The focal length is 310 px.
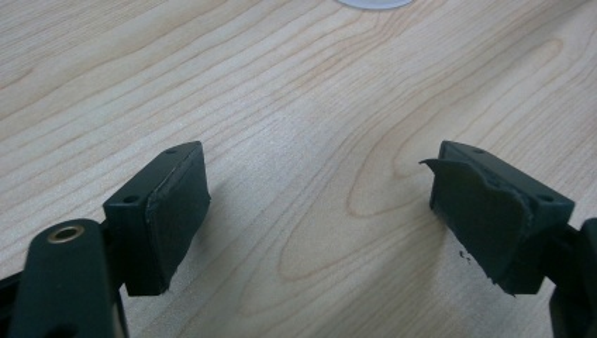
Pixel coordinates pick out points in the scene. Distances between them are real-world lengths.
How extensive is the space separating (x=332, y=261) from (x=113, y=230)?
0.062 metres

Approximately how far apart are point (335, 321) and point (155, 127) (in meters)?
0.094

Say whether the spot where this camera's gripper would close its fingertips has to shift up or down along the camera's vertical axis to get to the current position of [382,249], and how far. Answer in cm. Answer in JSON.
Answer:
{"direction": "down", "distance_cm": 2.4}

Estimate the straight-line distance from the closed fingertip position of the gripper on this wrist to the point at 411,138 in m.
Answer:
0.036

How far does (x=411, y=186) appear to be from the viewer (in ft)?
0.354

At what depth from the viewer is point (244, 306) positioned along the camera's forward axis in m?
0.092

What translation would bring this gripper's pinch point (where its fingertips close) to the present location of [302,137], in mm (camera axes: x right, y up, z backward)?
(-9, 14, -4)

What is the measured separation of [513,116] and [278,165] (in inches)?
3.75

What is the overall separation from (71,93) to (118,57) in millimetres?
24

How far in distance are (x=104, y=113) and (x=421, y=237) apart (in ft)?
0.415

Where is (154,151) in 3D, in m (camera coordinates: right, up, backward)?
(-0.054, 0.007, -0.113)

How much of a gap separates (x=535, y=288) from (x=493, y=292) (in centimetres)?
3.0

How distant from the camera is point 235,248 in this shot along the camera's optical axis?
99 millimetres

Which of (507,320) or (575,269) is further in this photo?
(507,320)

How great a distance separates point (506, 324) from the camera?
0.090 m

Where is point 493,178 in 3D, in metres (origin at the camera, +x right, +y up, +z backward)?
(0.045, -0.002, -0.071)

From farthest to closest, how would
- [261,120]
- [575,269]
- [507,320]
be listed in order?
[261,120] > [507,320] > [575,269]

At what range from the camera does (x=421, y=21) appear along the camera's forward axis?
140mm

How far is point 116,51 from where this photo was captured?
0.433 feet

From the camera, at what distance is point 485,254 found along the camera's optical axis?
73 millimetres

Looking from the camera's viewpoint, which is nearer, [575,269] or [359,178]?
[575,269]

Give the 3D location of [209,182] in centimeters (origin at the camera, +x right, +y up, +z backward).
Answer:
(-3.2, -0.5, -10.8)

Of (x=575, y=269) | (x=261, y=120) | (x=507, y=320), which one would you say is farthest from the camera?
(x=261, y=120)

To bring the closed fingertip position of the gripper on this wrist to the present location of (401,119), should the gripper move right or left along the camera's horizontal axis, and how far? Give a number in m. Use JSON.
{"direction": "right", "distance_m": 0.031}

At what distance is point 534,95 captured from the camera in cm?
12.4

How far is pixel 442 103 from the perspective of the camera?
122mm

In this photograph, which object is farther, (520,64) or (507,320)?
(520,64)
